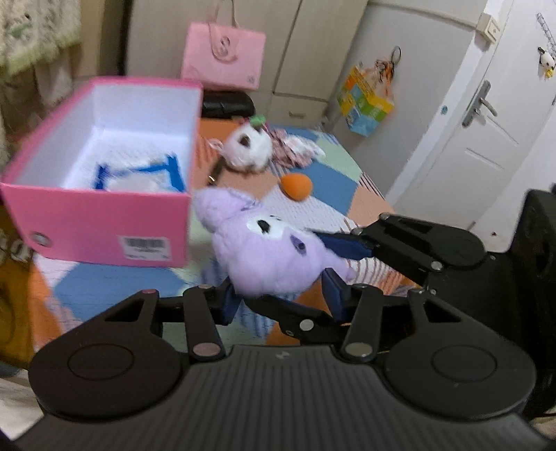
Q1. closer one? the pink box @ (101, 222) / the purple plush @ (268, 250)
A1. The purple plush.

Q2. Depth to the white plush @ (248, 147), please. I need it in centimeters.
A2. 37.8 centimeters.

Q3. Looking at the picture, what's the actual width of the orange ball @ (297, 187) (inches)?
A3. 2.0 inches.

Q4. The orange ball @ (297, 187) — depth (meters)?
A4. 0.389 meters.

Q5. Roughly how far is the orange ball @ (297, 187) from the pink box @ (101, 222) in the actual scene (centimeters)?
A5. 27.6 centimeters.

